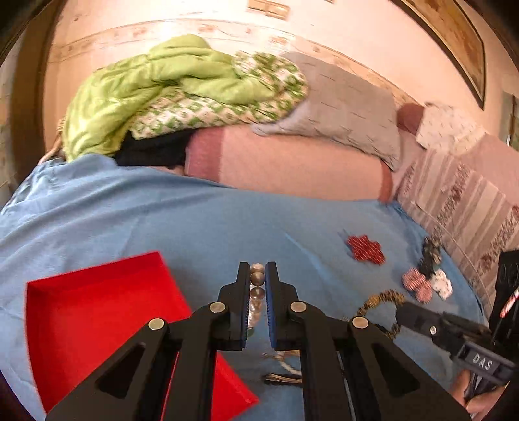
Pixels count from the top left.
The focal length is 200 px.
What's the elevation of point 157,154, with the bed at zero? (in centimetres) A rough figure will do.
5
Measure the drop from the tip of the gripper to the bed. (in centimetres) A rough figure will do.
15
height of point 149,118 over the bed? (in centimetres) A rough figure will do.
16
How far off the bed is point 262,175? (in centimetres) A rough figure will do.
4
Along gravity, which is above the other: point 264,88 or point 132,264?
point 264,88
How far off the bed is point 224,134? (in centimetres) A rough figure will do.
13
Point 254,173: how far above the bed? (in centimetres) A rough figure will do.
4
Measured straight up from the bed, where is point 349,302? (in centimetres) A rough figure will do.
0
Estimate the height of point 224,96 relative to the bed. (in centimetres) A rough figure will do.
25
